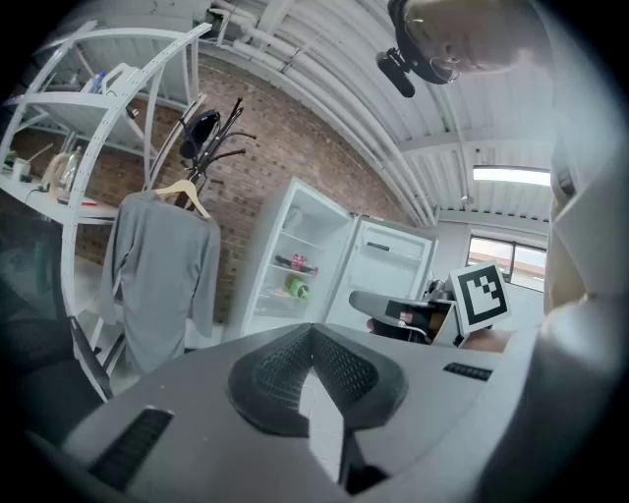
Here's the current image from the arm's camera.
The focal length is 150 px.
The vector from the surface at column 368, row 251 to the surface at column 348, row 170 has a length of 119.5 centimetres.
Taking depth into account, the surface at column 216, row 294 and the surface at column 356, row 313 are 99.9 centimetres apart.
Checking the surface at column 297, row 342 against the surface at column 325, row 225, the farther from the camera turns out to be the surface at column 325, row 225.
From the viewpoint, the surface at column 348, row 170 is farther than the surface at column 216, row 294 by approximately 56.7 centimetres.
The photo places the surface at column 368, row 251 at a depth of 82.6 centimetres.
